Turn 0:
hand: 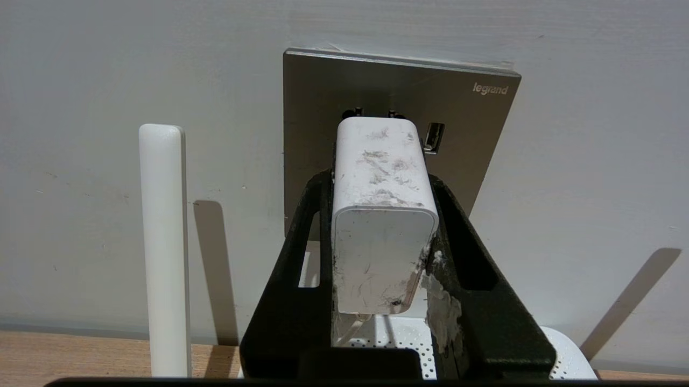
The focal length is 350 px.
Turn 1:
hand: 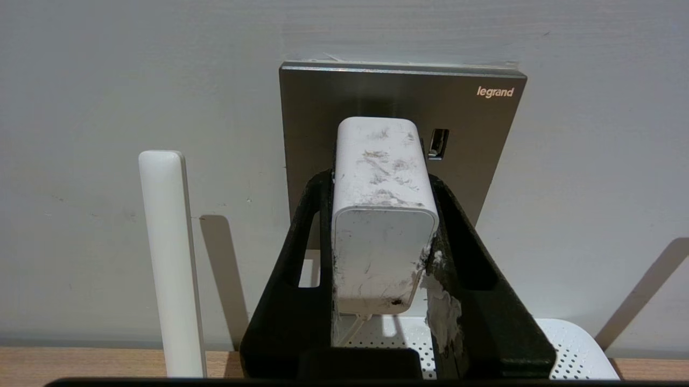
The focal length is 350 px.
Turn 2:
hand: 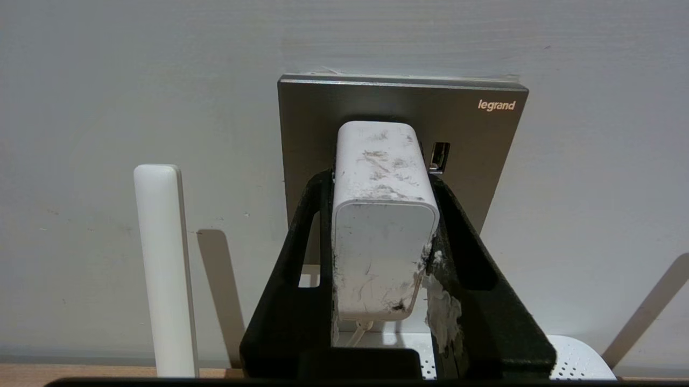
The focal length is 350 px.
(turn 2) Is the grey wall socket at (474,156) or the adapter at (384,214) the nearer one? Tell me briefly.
That's the adapter.
